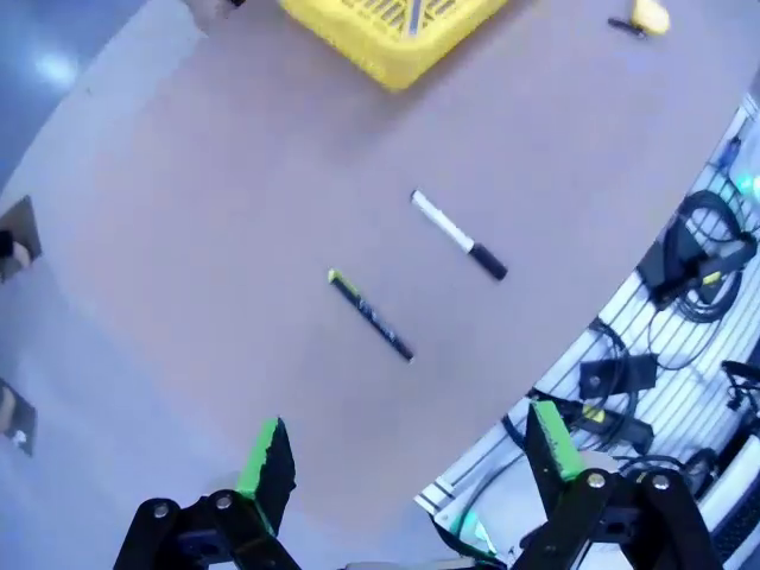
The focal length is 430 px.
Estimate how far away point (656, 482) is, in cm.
8.1
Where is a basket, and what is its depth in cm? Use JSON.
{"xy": [373, 32], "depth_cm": 27.0}
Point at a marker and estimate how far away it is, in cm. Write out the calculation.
Pixel: (476, 249)
Opposite edges: (412, 192), (504, 275)
Size in pixels = √((504 - 412)² + (275 - 192)²) = 124 px
Physical size ≈ 13.6 cm
Depth = focal length × physical size / size in pixels = 430 × 13.6 / 124 = 47.2 cm
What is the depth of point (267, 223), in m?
0.467
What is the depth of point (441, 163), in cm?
46.2
